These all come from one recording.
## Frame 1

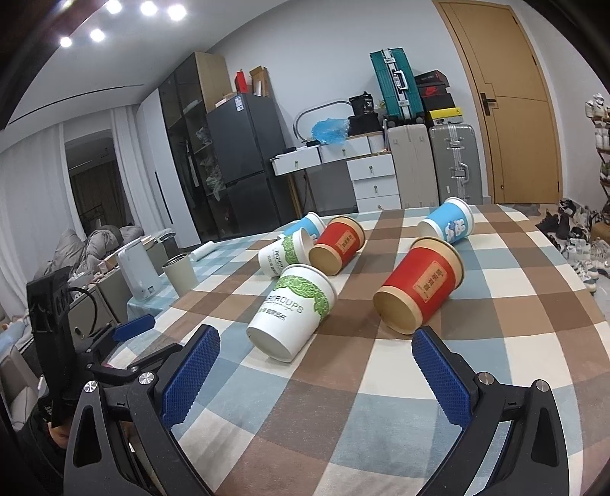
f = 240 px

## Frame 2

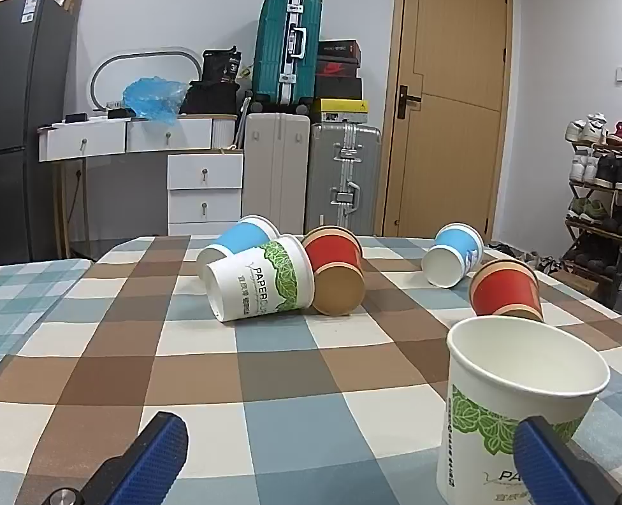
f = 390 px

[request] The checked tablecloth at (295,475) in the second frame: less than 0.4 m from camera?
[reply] yes
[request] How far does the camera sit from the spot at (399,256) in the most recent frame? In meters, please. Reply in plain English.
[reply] I'd estimate 0.64 m.
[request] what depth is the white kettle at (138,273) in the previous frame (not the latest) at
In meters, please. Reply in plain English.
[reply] It's 0.76 m away.
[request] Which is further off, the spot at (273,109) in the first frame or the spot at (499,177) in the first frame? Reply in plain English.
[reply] The spot at (273,109) in the first frame.
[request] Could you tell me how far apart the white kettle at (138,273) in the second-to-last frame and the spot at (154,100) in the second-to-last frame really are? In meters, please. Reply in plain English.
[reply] I get 3.82 m.
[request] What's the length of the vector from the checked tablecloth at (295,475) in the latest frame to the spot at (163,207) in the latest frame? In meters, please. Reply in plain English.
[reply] 2.45 m or so.
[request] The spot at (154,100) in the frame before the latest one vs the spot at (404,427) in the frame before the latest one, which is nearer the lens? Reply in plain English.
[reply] the spot at (404,427) in the frame before the latest one
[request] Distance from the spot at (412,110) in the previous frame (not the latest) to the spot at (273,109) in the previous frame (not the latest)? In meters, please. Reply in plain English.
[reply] ~1.68 m
